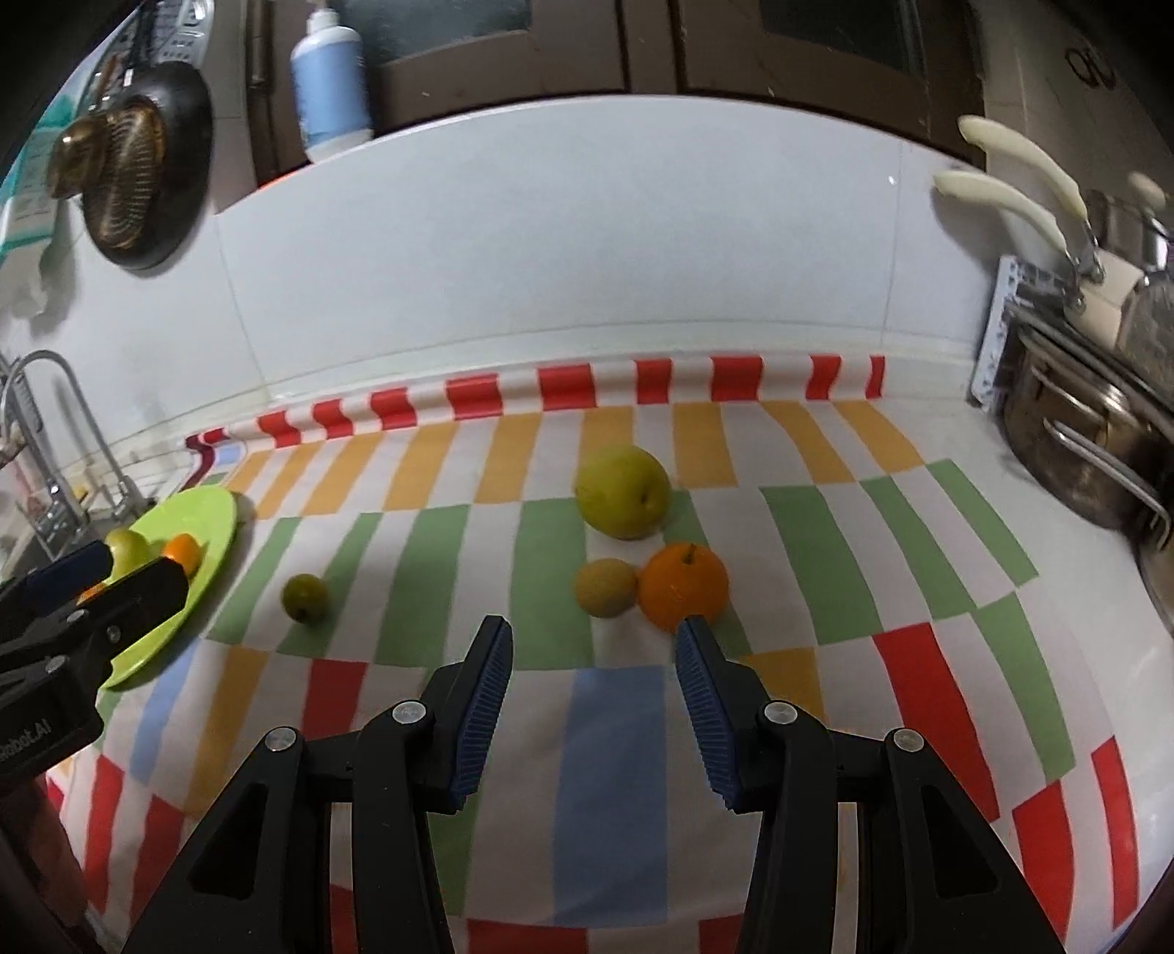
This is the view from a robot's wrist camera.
1. Answer false or true: the small lime-like fruit at (303, 594) is to the left of the orange at (682, 581).
True
2. In normalised coordinates running from -1 at the right edge to +1 at the left edge, is the small lime-like fruit at (303, 594)'s horizontal coordinate positive or negative?
Positive
